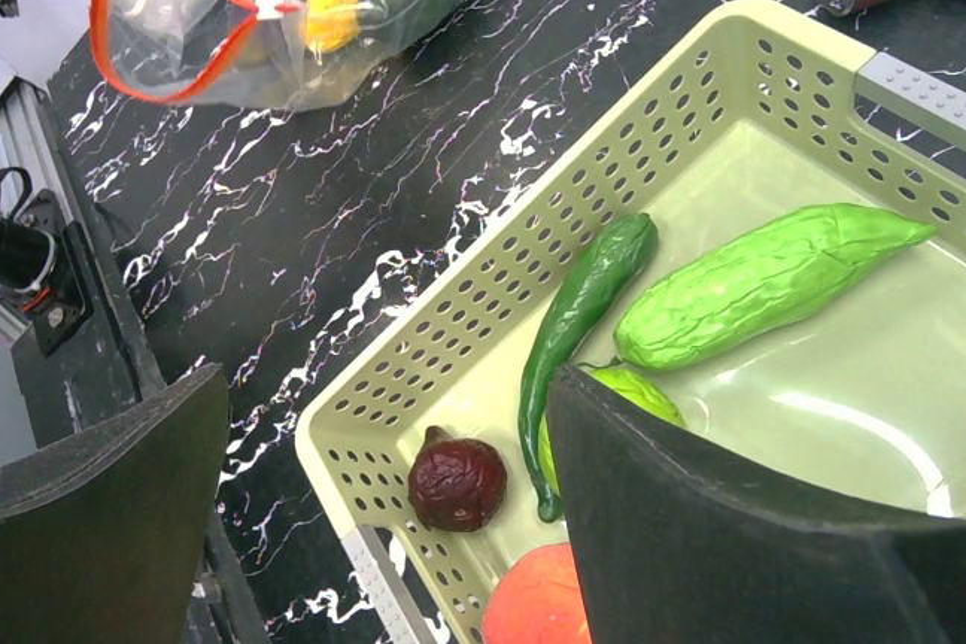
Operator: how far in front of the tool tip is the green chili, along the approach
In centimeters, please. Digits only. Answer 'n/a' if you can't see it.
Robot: 11.9
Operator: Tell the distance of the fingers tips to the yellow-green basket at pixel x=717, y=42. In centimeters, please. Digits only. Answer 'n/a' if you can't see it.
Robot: 23.9
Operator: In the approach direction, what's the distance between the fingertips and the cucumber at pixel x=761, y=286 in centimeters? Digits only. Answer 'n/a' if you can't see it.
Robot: 9.4
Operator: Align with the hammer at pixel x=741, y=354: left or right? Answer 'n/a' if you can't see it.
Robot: n/a
